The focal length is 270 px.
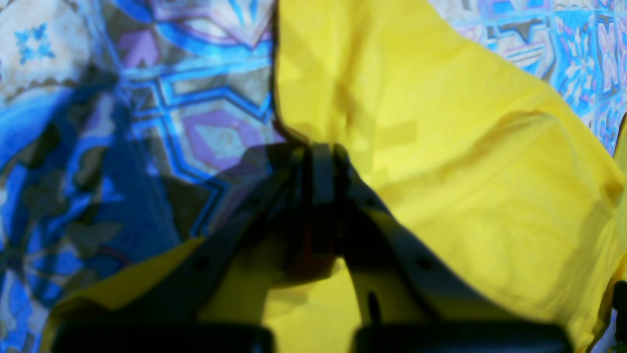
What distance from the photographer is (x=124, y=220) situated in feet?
0.306

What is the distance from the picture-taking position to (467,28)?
14.7cm

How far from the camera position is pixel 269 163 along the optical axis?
11.3 cm

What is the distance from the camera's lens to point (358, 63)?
11.8 cm

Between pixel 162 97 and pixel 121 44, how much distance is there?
0.019 metres

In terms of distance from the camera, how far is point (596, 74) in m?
0.221

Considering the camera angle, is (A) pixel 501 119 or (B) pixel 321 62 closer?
(B) pixel 321 62

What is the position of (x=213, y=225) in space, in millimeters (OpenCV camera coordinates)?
(-42, 19, 107)

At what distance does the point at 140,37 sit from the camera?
0.086 m

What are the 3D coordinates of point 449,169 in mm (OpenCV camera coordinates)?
(78, -6, 158)

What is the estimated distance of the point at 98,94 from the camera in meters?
0.084

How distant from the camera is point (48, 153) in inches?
3.19

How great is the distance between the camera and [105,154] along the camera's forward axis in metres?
0.088

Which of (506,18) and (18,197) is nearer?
(18,197)

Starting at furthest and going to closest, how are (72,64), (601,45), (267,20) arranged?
(601,45), (267,20), (72,64)

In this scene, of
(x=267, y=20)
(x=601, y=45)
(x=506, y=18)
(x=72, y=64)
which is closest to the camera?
(x=72, y=64)

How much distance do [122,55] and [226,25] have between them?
0.116ft

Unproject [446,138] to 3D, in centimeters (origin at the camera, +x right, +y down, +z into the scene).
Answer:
(7.3, -2.3, 15.3)

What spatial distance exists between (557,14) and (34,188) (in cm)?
29.7

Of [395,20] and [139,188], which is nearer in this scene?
[139,188]

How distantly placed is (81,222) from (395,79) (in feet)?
0.456

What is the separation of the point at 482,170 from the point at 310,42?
0.133 m
